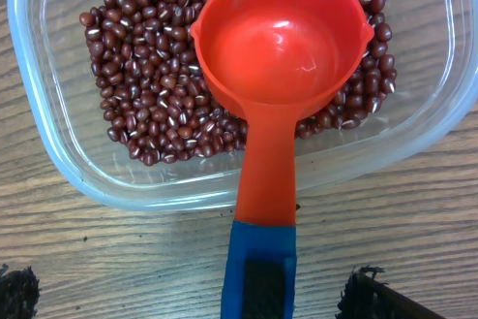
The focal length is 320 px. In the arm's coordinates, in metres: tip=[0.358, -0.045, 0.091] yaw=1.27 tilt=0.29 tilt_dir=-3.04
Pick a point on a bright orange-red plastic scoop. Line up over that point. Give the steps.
Bright orange-red plastic scoop: pixel (280, 47)
Where the gripper would land: (212, 205)
Error right in the image ≈ 0.031 m
Error up in the image ≈ 0.082 m
Image right, in the arm's axes = (cos(yaw), sin(yaw)) = (cos(1.27), sin(1.27)) = (0.296, 0.955)
Image up, in the arm's axes = (-sin(yaw), cos(yaw)) = (-0.955, 0.296)
Move = error right · image right + error up · image up = 0.031 · (0.296, 0.955) + 0.082 · (-0.955, 0.296) = (-0.069, 0.054) m
New position = tip + move = (0.358, -0.045) + (-0.069, 0.054) = (0.289, 0.009) m
Length of the move = √((-0.069)² + 0.054²) = 0.088 m
Lined up to begin with (within 0.02 m)? 0.088 ≥ 0.02, so no
